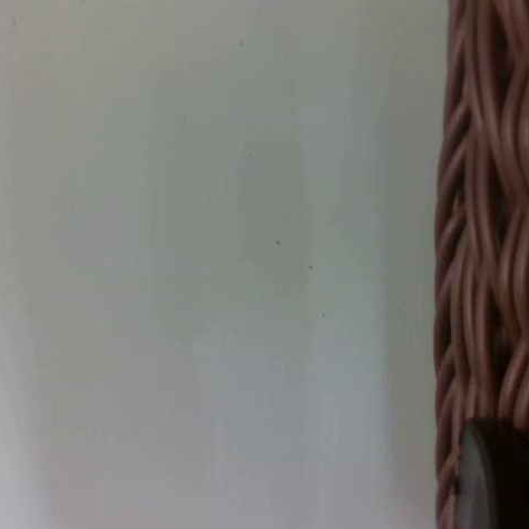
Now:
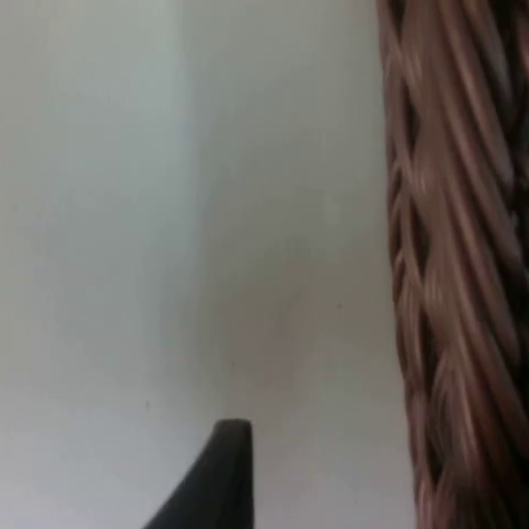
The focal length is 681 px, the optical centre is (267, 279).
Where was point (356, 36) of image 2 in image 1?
out of view
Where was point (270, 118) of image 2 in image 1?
out of view
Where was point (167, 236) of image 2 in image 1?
out of view
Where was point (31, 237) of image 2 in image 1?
out of view
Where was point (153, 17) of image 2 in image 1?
out of view
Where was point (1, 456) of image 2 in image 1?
out of view
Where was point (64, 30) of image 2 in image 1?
out of view
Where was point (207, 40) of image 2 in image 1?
out of view
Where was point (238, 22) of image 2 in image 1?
out of view
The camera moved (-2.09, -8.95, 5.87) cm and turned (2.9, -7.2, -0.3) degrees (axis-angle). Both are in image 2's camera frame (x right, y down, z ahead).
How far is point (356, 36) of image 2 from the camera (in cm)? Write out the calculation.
In image 1: out of view, so can't triangulate
Depth by eye ≈ 15.6 cm
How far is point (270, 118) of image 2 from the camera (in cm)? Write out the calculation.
In image 1: out of view, so can't triangulate
Depth by eye ≈ 15.1 cm
